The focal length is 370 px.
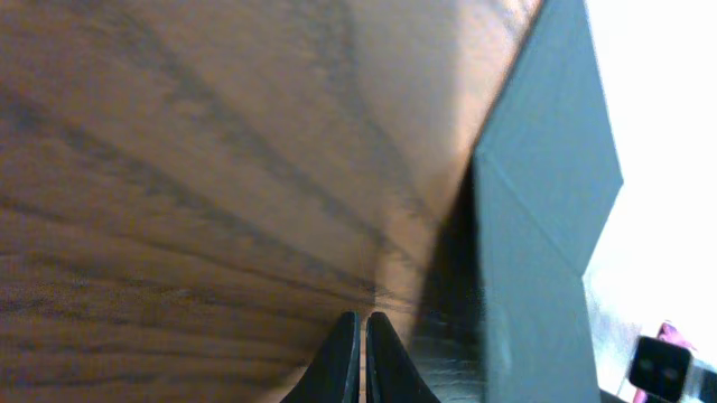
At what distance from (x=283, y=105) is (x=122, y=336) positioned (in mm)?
51

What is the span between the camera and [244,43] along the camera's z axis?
6.4 cm

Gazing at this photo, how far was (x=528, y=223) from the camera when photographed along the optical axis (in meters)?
0.168

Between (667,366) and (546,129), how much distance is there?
0.248 metres

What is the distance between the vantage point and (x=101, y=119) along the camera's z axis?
0.053m

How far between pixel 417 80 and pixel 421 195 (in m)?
0.033

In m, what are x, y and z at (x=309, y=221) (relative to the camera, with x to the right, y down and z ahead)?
(-0.012, 0.004, 0.084)

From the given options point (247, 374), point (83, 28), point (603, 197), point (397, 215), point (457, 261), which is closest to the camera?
point (83, 28)

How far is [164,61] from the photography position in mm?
56

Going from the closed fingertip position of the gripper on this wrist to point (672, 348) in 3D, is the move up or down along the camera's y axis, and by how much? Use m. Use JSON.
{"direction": "down", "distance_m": 0.079}

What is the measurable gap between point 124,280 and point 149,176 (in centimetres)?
1.8

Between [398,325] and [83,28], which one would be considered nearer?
[83,28]

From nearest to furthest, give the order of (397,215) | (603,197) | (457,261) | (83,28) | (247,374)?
(83,28), (247,374), (397,215), (457,261), (603,197)

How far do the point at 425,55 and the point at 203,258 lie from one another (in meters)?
0.072

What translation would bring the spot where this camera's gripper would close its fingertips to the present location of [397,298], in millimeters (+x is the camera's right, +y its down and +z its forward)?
(12, -3, 20)

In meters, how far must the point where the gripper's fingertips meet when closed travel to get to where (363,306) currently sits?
0.011

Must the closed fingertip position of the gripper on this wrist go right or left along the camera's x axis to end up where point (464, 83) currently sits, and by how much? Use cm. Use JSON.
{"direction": "right", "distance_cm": 3.2}

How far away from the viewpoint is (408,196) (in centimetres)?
10.6

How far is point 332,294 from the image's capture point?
0.096 metres

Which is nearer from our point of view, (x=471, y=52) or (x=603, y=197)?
(x=471, y=52)

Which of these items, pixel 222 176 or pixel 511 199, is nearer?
pixel 222 176

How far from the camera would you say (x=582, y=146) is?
19.4 centimetres

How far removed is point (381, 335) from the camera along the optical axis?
78mm

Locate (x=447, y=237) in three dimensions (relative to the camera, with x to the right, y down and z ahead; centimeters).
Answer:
(3.0, 1.2, 12.6)

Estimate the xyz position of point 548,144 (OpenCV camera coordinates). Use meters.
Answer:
(0.085, -0.026, 0.164)

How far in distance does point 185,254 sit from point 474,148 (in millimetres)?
95

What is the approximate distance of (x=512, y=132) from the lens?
0.138 m
